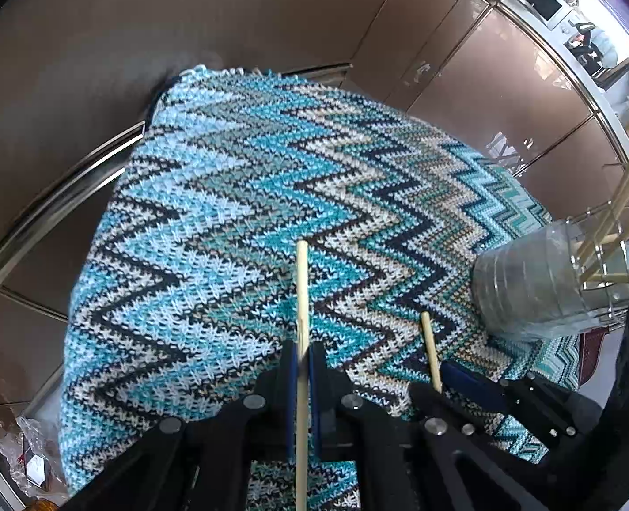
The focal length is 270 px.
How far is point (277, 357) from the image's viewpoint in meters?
0.130

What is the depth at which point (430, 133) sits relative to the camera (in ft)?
0.822

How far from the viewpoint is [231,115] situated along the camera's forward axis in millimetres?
180

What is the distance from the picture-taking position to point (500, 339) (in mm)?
187

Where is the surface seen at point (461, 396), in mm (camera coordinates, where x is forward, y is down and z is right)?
(155, 99, 108)

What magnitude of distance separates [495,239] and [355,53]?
0.356 m

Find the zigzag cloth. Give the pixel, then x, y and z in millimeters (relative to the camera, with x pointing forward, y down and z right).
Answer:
(219, 228), at (144, -16, -52)

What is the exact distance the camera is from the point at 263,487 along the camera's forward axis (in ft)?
0.326

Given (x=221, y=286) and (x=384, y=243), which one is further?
(x=384, y=243)

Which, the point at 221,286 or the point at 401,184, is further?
the point at 401,184

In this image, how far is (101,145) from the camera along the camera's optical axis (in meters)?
0.169

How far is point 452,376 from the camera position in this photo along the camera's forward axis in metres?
0.150

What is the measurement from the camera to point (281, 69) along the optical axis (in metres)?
0.281

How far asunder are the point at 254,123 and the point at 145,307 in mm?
146

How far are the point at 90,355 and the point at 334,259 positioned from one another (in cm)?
14.8

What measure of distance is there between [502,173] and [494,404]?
0.296 meters

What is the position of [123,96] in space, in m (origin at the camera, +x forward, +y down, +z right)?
(0.152, -0.136, -0.153)

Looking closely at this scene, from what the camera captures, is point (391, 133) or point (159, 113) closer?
point (159, 113)
